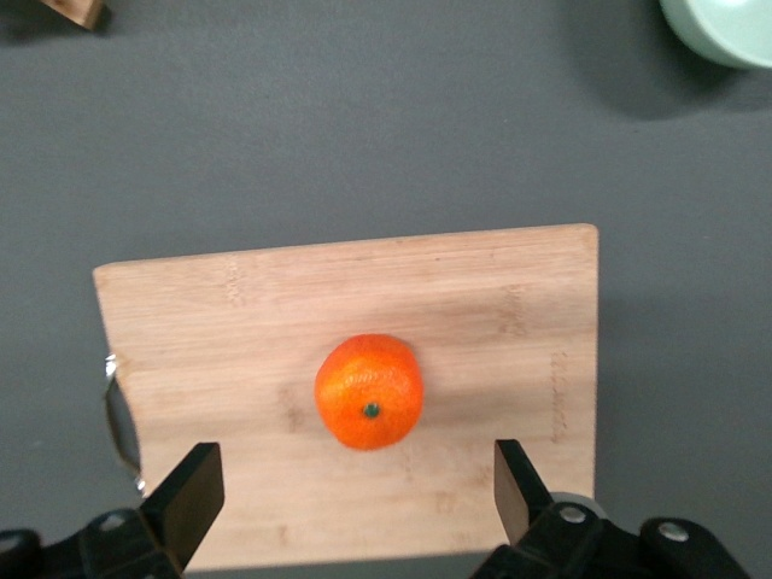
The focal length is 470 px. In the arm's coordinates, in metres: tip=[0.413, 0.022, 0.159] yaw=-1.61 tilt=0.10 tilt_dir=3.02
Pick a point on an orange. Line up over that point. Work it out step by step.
Orange: at (368, 392)
Spot straight below the gripper: (373, 367)
Gap right in the image ≈ -0.002 m
Gap up in the image ≈ -0.013 m
Image right, in the arm's axes = (cos(yaw), sin(yaw)) = (cos(-1.61), sin(-1.61)) = (-0.039, -0.999)
Image up, in the arm's axes = (-sin(yaw), cos(yaw)) = (0.999, -0.039)
Move = gap right × image right + gap up × image up = -0.002 × (-0.039, -0.999) + (-0.013) × (0.999, -0.039) = (-0.013, 0.003) m
Target = tip + move = (0.413, 0.022) + (-0.013, 0.003) = (0.400, 0.025) m
Length of the move = √((-0.013)² + 0.003²) = 0.013 m
Lined up before the move (within 0.02 m)? 0.013 < 0.02, so yes
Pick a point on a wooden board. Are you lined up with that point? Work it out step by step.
Wooden board: at (221, 338)
Spot straight below the gripper: (373, 367)
Gap right in the image ≈ -0.105 m
Gap up in the image ≈ 0.005 m
Image right, in the arm's axes = (cos(yaw), sin(yaw)) = (cos(-1.61), sin(-1.61)) = (-0.039, -0.999)
Image up, in the arm's axes = (-sin(yaw), cos(yaw)) = (0.999, -0.039)
Move = gap right × image right + gap up × image up = -0.105 × (-0.039, -0.999) + 0.005 × (0.999, -0.039) = (0.009, 0.105) m
Target = tip + move = (0.413, 0.022) + (0.009, 0.105) = (0.422, 0.127) m
Length of the move = √(0.009² + 0.105²) = 0.105 m
Lined up (within 0.02 m)? 0.105 ≥ 0.02, so no
